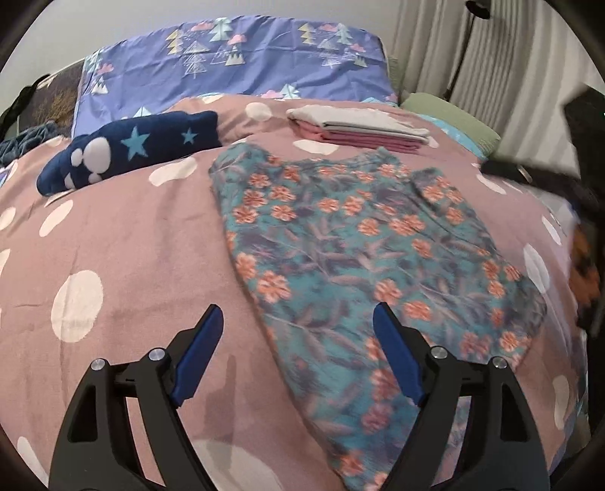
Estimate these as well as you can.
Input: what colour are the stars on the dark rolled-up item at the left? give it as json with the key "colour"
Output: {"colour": "light blue"}
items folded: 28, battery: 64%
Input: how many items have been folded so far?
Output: 28 items
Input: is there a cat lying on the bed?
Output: no, there isn't
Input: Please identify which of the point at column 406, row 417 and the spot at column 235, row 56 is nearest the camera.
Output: the point at column 406, row 417
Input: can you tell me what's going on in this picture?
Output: a gripper is held over a bed with a floral cloth spread out on it, with a small folded stack and a dark starry item further back.
